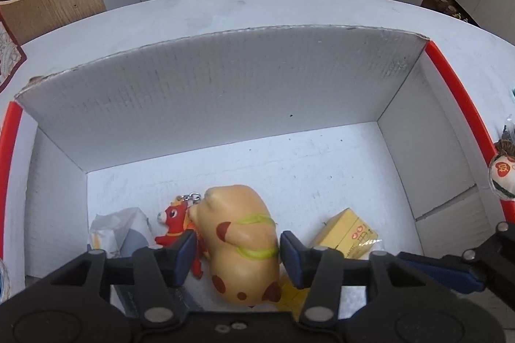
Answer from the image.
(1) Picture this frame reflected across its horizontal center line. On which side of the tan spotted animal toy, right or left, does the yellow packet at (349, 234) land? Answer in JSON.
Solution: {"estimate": "right"}
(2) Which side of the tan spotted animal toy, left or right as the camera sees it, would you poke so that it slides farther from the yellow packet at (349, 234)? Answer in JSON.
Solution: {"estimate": "right"}
